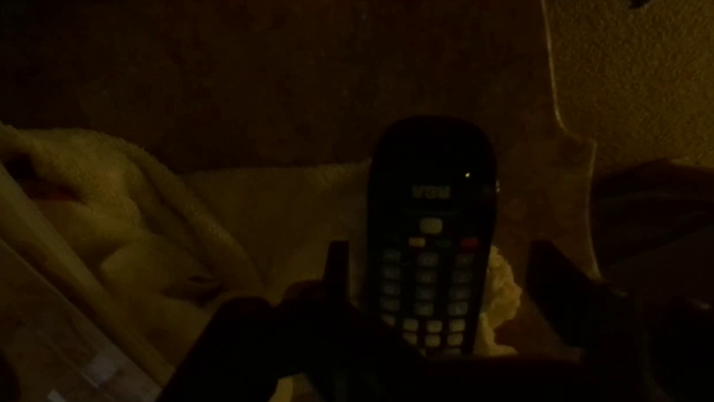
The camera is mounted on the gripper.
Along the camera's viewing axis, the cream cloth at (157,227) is 8 inches out.
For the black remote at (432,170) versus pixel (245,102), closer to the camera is the black remote at (432,170).
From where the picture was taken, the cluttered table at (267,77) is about 7 inches away.
